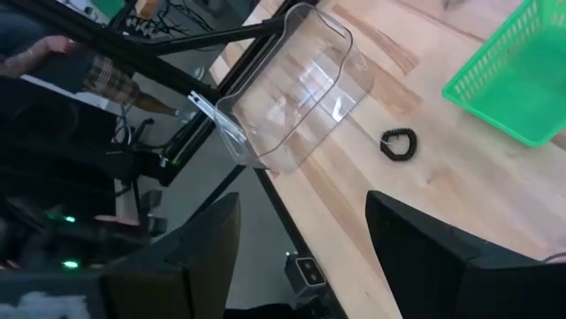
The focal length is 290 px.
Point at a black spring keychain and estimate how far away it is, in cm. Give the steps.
Position in the image: (398, 158)
Endpoints: (380, 144), (416, 144)
Size in the image = 416 − 380 = 36 px
True size ≈ 4.8 cm
Depth = focal length × true size / size in the image = 290 × 4.8 / 36 = 38.7 cm
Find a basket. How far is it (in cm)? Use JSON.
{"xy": [508, 85], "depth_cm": 33.7}
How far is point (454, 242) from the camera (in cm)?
6.7
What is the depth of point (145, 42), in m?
0.497
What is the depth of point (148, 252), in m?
0.063
